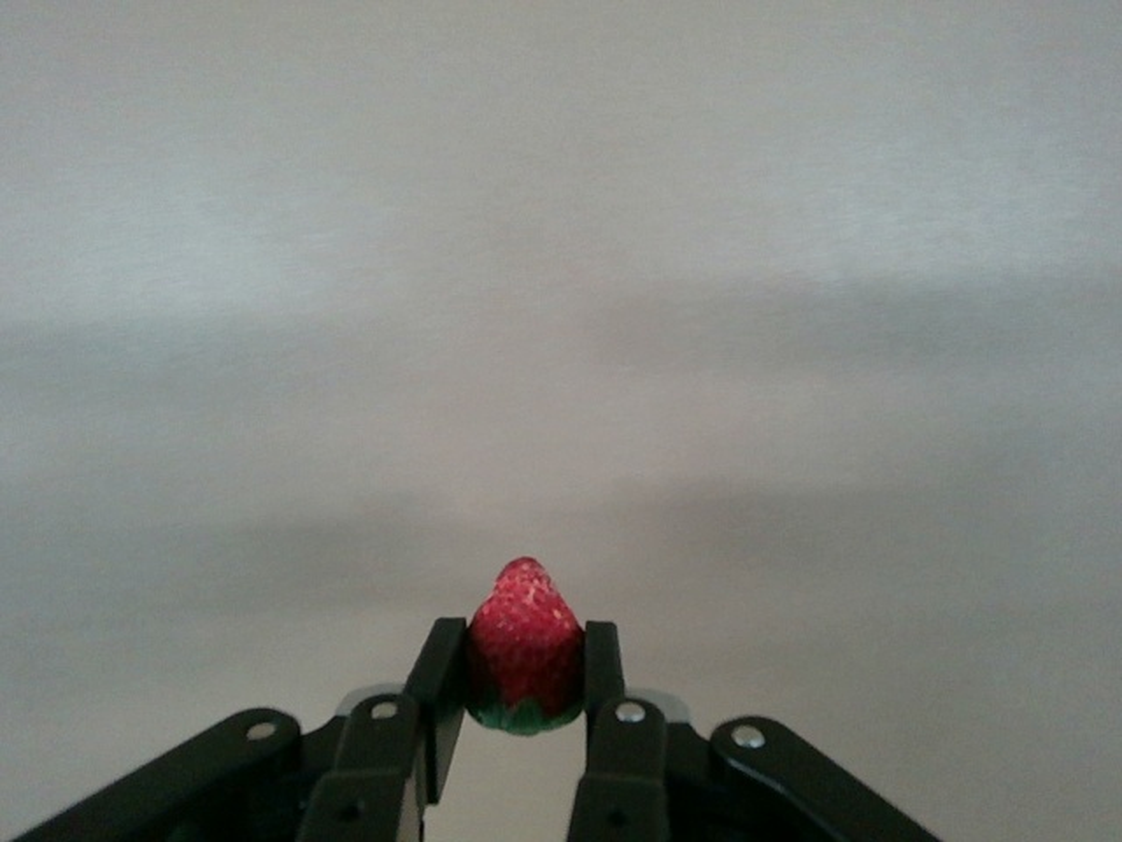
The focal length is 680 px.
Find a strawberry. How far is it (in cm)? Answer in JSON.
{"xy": [525, 646], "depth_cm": 14.3}
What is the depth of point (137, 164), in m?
0.238
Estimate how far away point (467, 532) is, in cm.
26.8
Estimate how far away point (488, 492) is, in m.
0.265
